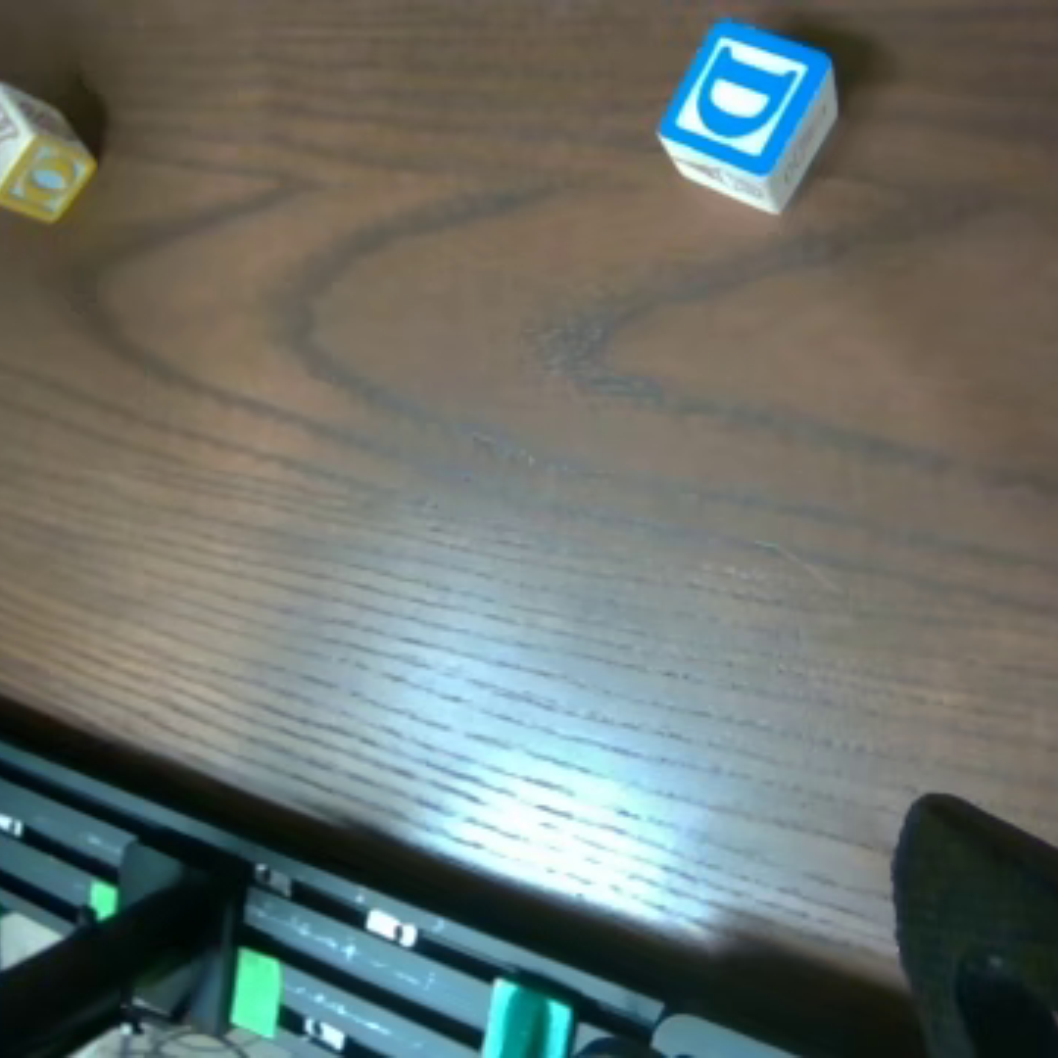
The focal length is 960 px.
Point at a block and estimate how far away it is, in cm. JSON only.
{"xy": [750, 119], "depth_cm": 21.5}
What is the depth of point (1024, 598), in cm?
21.8
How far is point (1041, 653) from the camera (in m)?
0.217
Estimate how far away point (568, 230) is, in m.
0.266
